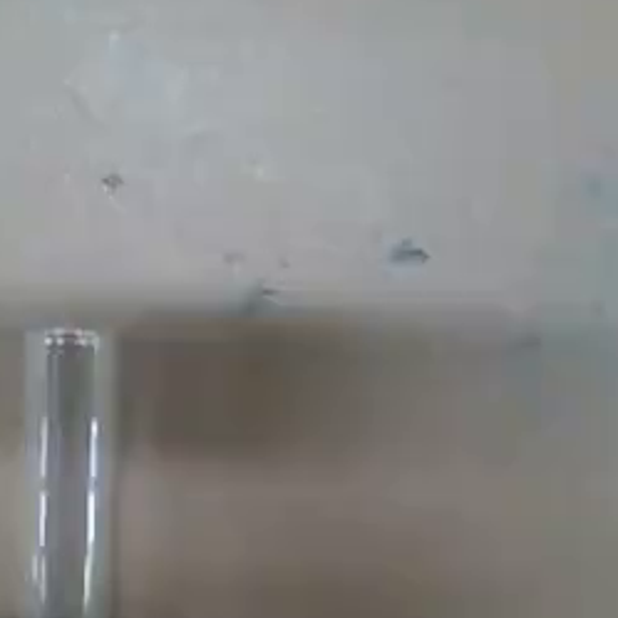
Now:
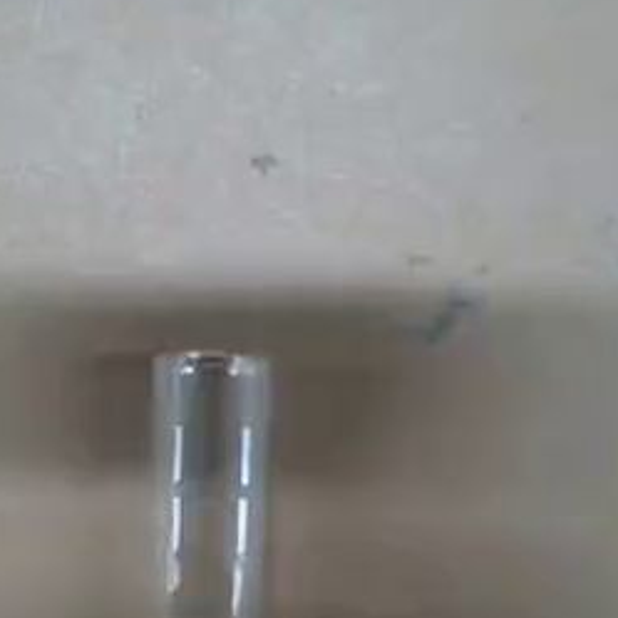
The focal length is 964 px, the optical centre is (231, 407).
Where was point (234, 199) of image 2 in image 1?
[88, 213]
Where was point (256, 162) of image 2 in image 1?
[106, 181]
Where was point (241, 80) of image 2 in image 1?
[91, 120]
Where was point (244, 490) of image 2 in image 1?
[102, 443]
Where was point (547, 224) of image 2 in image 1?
[334, 230]
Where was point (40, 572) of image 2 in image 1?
out of view
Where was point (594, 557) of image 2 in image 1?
[381, 491]
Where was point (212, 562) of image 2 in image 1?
[78, 501]
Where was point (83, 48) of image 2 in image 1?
out of view
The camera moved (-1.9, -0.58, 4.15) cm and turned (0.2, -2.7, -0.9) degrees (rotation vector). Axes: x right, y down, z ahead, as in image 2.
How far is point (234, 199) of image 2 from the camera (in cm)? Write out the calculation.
Same point in image 1: (88, 213)
Lens distortion: small
With the camera's turn undone = (88, 213) rotated by (-0.2, 2.7, 0.9) degrees = (137, 216)
Shift in x = 137 - 234 = -97 px
Pixels from centre = 137 - 231 = -94 px
Depth = (focal length * move right - pixels from centre * move ahead) / shift = (964 * (-1.9) - (-94) * 4.15) / (-97) = (-1831.6 - (-390.1)) / (-97) = -1441.5 / (-97) = 14.9 cm
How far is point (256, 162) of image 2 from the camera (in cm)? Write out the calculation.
Same point in image 1: (106, 181)
Lens distortion: small
With the camera's turn undone = (106, 181) rotated by (-0.2, 2.7, 0.9) degrees = (156, 184)
Shift in x = 156 - 256 = -100 px
Pixels from centre = 156 - 231 = -75 px
Depth = (focal length * move right - pixels from centre * move ahead) / shift = (964 * (-1.9) - (-75) * 4.15) / (-100) = (-1831.6 - (-311.25)) / (-100) = -1520.35 / (-100) = 15.2 cm
